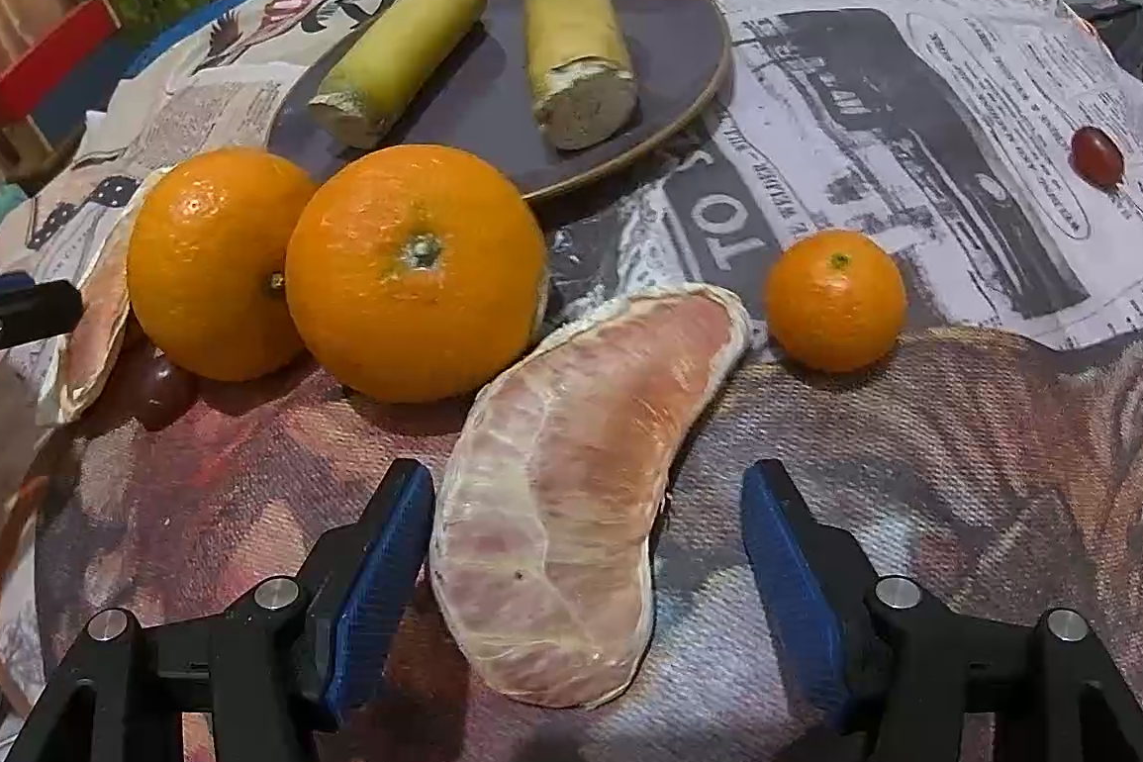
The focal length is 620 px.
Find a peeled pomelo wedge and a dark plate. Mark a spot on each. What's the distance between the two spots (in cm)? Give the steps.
Peeled pomelo wedge: at (575, 491), depth ≈ 11.3 cm
Dark plate: at (684, 26), depth ≈ 22.0 cm
Difference across the image ≈ 15.5 cm
Depth difference = 22.0 − 11.3 = 10.7 cm
Total distance = √(difference across the image² + depth difference²) = √(15.5² + 10.7²) = 18.8 cm
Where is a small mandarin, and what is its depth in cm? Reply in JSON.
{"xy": [837, 300], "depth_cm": 12.5}
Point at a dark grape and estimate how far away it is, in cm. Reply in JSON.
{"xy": [1096, 156], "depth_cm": 17.0}
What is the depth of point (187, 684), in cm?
5.8
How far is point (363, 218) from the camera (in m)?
0.125
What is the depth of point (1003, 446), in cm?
12.0
